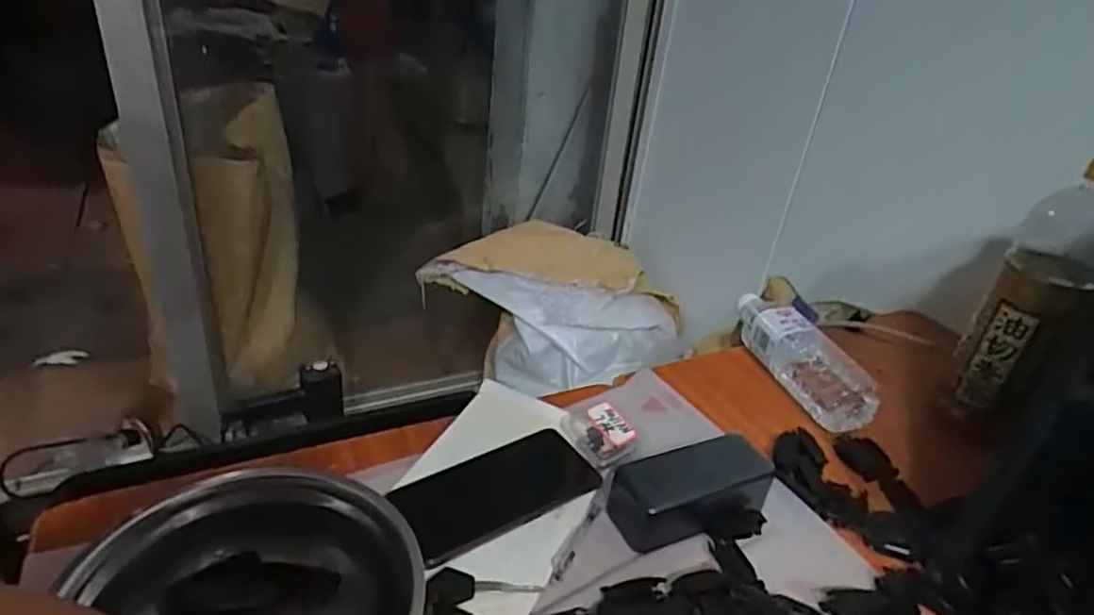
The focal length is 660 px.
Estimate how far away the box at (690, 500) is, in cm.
54.1
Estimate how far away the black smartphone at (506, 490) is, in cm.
54.4
